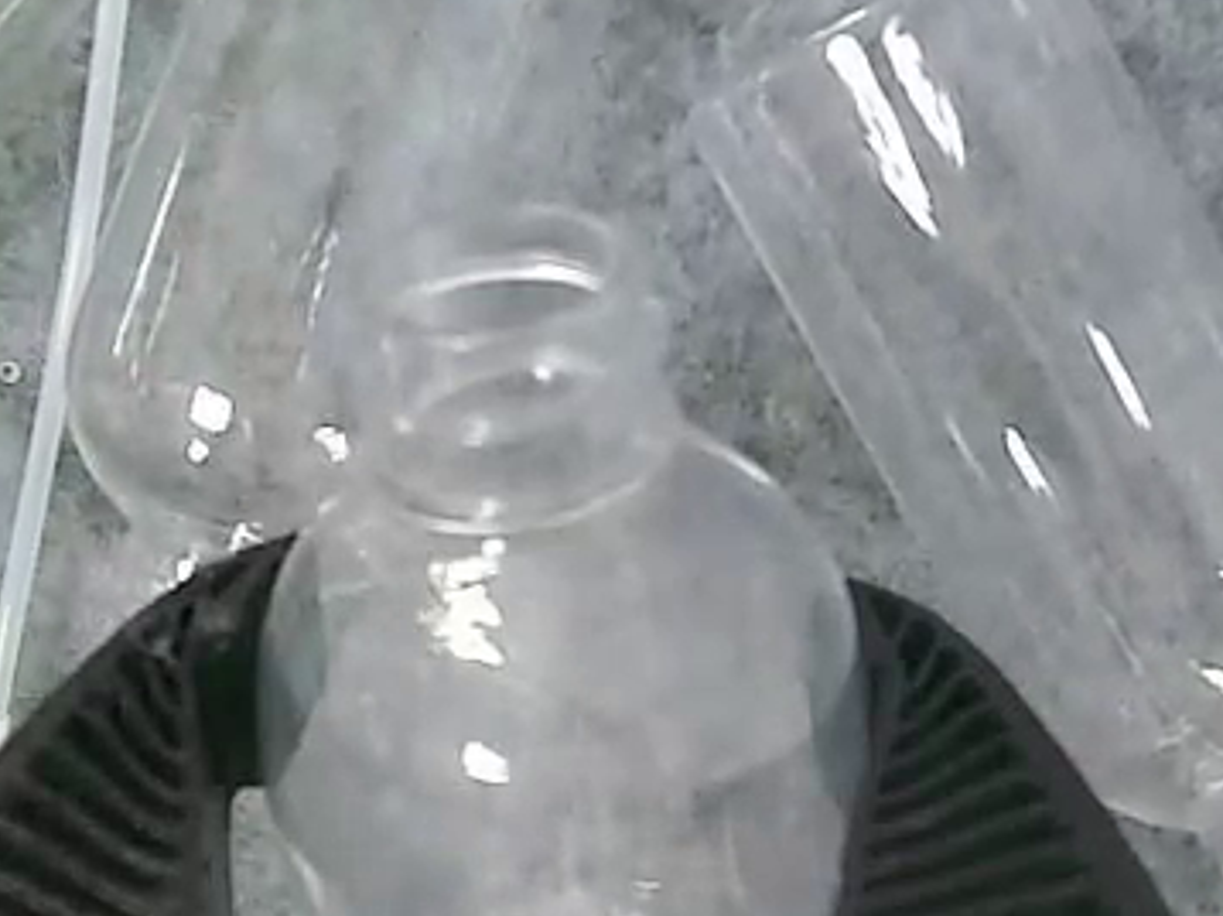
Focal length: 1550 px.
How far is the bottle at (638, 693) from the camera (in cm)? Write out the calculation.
Actual span ≈ 4.7 cm
Opposite edges: (264, 693), (859, 693)
Span in pixels = 859 - 264 = 595 px
Distance = focal length * actual span / span in pixels = 1550 * 4.7 / 595 = 12.2 cm
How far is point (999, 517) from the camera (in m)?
0.19
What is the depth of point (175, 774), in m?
0.11
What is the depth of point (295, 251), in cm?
17.9
